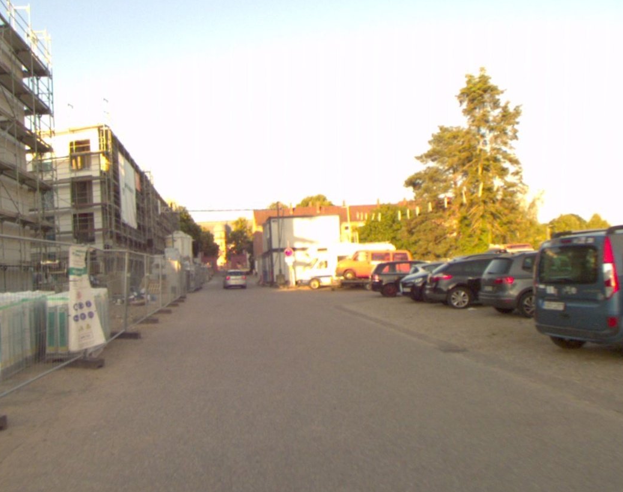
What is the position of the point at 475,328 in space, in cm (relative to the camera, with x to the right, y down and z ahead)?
(355, 186, 1274)

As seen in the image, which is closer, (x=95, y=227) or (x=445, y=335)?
(x=445, y=335)

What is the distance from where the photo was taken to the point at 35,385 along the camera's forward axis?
7.58 meters

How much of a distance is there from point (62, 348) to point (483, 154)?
50.0m

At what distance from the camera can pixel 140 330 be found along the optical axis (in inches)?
561

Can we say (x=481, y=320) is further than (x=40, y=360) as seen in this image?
Yes

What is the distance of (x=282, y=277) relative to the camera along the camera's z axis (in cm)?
4396

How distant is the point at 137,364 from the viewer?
9.29 meters

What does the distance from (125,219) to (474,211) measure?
34706mm

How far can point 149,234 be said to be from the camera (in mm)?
59454

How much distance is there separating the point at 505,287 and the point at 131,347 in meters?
8.74

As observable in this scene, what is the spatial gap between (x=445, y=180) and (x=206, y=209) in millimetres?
33527

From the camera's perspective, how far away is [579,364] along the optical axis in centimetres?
846

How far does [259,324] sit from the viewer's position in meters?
15.1

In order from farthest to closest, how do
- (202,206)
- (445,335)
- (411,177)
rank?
1. (411,177)
2. (202,206)
3. (445,335)

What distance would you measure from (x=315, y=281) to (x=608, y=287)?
29.2 m

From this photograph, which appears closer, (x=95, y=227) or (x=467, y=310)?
(x=467, y=310)

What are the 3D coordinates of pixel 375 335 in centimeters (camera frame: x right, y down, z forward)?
(136, 204, 1260)

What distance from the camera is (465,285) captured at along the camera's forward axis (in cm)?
1675

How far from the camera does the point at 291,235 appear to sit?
46361 mm

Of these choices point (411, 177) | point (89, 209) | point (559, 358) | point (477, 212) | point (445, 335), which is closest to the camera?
point (559, 358)

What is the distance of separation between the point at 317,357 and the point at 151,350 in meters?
3.54

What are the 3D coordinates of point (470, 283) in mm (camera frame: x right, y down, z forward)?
(4515, 1144, 16782)
